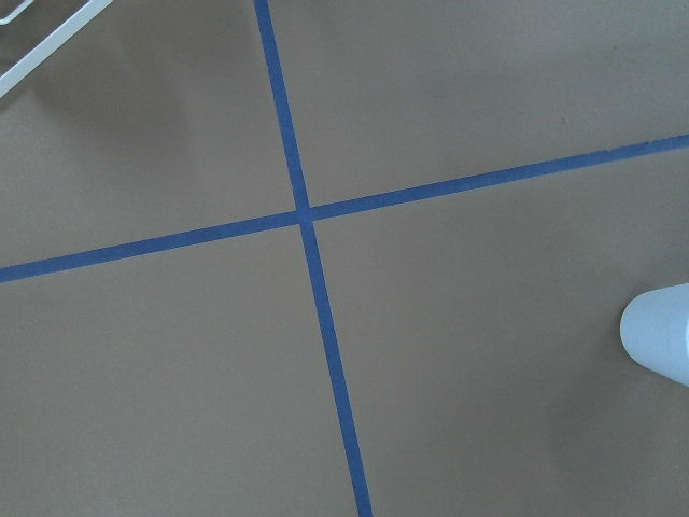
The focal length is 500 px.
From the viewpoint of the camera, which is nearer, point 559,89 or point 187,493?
point 187,493

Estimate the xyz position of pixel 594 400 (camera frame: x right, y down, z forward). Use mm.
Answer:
(184, 102, 368)

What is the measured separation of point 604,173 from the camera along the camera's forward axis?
1.235ft

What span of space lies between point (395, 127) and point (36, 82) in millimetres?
260

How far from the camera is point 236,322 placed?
1.166ft

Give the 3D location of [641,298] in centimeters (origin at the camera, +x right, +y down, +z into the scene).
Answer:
(21.1, 2.7, 35.7)

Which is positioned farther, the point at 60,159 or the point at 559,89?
the point at 559,89

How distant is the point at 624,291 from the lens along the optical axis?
0.373m

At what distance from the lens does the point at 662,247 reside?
376 mm

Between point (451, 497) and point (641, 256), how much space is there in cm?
22.6

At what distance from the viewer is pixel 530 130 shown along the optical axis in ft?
1.229

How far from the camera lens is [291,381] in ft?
1.167

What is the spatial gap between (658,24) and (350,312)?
326 millimetres

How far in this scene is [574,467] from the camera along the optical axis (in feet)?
1.196

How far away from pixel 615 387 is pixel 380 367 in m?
0.175

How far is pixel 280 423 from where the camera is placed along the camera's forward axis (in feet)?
1.161

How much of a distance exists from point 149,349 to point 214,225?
0.098 m

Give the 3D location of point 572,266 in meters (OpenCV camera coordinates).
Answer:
(0.168, 0.004, 0.371)

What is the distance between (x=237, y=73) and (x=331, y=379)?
231 mm

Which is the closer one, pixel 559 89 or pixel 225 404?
pixel 225 404

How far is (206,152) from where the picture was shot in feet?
1.181
